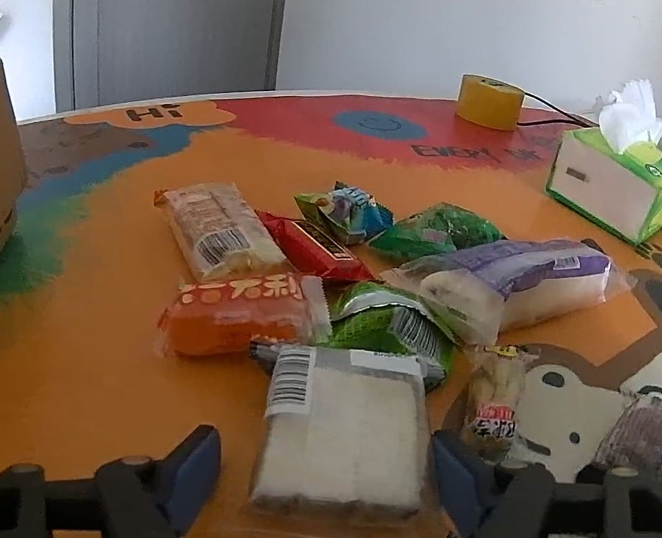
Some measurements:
Note to self: check how much farther point (x=393, y=115) is from the camera than point (x=68, y=309). Report lengths in cm.
33.1
what is distance of point (x=527, y=402) to the camera
Report lengths in cm.
19.9
For the log: distance between point (x=393, y=115) and point (x=388, y=310)? Report lengths in cm.
39.4
